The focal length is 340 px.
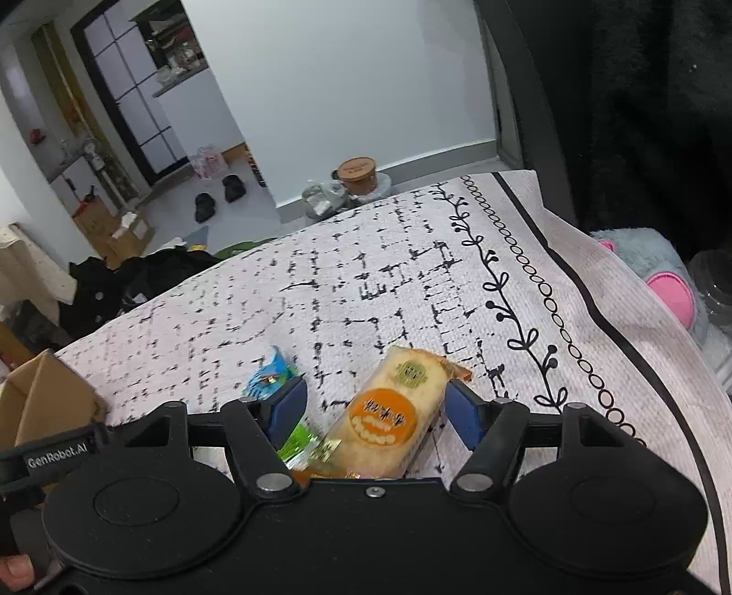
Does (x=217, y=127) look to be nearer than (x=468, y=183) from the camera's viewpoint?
No

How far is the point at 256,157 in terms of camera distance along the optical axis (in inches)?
44.63

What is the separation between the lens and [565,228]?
19.6cm

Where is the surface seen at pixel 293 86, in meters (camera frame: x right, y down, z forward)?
(-0.283, -0.735, 0.974)

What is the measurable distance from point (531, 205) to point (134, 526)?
0.31 m

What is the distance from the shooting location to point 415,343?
21.4cm

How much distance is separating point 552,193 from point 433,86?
110.9cm

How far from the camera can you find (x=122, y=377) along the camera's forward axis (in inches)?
11.78

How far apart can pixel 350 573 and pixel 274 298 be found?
0.811ft

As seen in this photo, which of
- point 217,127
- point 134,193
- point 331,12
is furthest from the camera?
point 134,193

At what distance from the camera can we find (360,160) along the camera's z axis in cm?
114.8

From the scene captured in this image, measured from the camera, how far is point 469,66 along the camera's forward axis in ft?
3.27

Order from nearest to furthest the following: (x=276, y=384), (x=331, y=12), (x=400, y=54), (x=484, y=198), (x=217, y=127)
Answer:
(x=276, y=384)
(x=484, y=198)
(x=331, y=12)
(x=400, y=54)
(x=217, y=127)

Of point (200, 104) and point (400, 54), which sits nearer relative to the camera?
point (400, 54)

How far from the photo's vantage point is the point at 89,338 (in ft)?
1.23

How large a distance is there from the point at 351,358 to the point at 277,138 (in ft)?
3.75

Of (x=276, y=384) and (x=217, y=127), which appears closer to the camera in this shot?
(x=276, y=384)

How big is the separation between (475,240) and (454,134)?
1158 millimetres

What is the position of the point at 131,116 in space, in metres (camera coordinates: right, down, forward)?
(-2.161, -1.639, 2.090)

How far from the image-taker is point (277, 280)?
0.28 metres

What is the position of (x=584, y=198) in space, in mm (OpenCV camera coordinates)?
(128, -64, 175)

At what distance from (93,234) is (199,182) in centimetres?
91.0

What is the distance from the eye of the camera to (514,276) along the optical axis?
0.685 ft
